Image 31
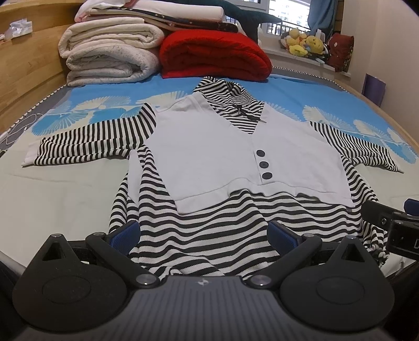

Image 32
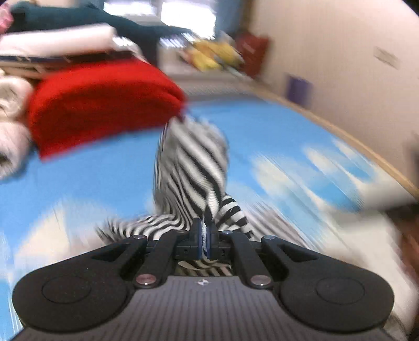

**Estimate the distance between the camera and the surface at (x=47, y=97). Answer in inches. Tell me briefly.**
Roughly 15.1 inches.

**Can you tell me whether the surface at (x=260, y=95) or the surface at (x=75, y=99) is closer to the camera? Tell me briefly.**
The surface at (x=75, y=99), by the look of it.

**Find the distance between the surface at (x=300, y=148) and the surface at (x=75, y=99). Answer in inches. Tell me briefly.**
Approximately 31.7 inches.

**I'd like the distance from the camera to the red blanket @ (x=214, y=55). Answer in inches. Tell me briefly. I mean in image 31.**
Estimated at 32.1 inches.

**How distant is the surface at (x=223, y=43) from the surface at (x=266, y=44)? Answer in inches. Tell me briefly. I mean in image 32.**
13.5 inches or so.

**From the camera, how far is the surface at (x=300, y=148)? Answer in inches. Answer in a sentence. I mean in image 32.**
It's about 27.8 inches away.

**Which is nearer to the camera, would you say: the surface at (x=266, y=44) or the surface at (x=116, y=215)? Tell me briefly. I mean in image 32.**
Looks like the surface at (x=116, y=215).

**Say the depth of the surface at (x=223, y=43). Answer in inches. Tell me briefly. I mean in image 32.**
Approximately 47.9 inches.

